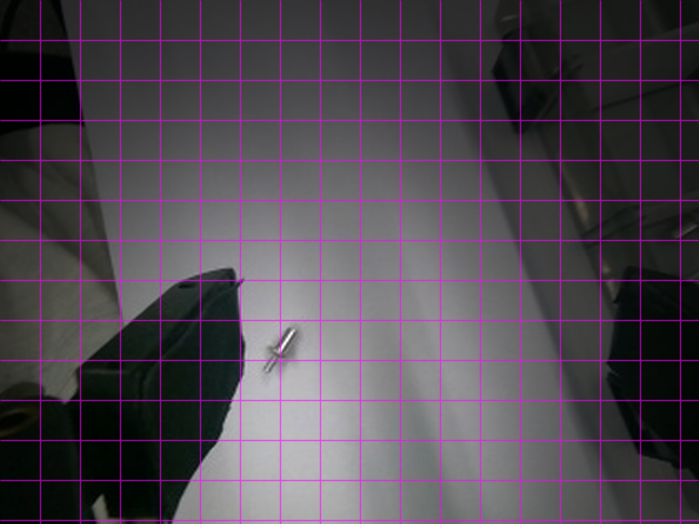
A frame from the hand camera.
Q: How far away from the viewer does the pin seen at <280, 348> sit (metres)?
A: About 0.167m
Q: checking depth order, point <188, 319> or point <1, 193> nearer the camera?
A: Point <188, 319>
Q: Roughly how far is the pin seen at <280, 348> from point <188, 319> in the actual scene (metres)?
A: About 0.092m
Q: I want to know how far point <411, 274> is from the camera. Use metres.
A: About 0.172m
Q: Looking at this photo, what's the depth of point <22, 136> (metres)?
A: About 0.308m
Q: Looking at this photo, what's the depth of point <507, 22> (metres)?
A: About 0.181m
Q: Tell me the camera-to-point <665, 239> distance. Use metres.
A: About 0.164m
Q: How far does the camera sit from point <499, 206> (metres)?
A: About 0.173m
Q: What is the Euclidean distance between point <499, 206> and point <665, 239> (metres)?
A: About 0.061m
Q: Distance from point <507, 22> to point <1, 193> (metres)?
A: About 0.295m
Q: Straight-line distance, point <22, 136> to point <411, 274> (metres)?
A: About 0.275m
